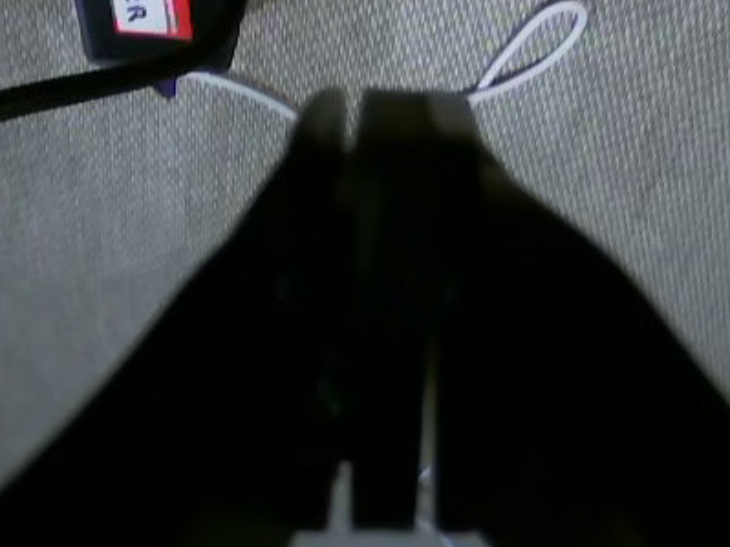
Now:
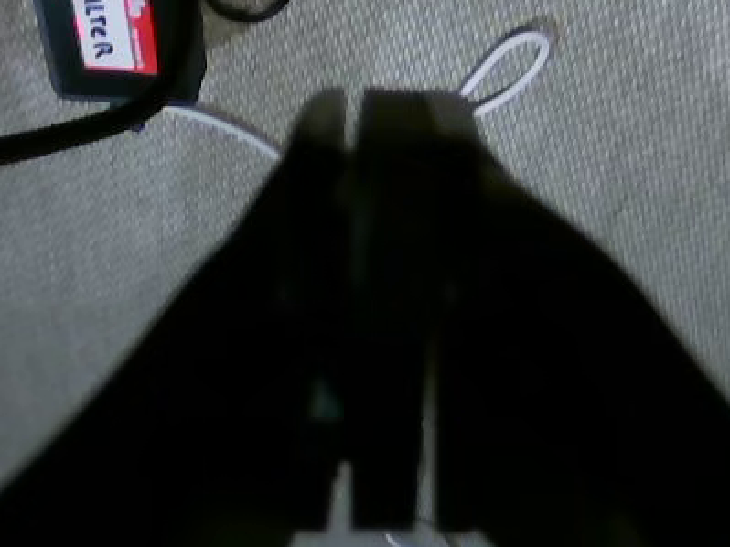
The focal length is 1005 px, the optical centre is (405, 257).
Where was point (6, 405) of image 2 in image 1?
[31, 374]
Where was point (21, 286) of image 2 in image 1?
[48, 255]
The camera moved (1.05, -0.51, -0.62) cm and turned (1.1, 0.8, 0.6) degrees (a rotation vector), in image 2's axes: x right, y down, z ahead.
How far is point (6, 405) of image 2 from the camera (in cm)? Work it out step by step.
Match in image 1: (31, 374)
Lens distortion: small
With the camera's turn undone = (31, 374) rotated by (-1.1, -0.8, -0.6) degrees = (15, 398)
Parallax in x = 15 - 6 = 9 px, too small to triangulate
Depth by eye ≈ 77.5 cm
